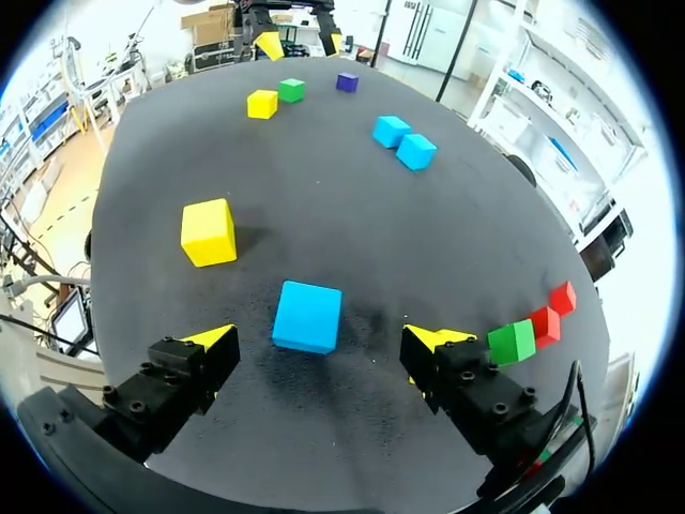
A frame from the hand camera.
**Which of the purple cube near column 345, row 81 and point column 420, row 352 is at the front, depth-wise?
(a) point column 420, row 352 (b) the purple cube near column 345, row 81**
(a)

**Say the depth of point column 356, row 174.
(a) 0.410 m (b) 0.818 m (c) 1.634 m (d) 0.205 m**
(d)

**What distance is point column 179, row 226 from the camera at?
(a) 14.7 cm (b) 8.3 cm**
(a)

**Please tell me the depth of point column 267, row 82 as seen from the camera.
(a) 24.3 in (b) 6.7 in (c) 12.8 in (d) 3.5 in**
(c)

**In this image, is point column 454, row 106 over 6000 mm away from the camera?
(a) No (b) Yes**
(a)

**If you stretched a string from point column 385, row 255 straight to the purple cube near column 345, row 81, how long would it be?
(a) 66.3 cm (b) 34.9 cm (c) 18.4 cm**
(b)

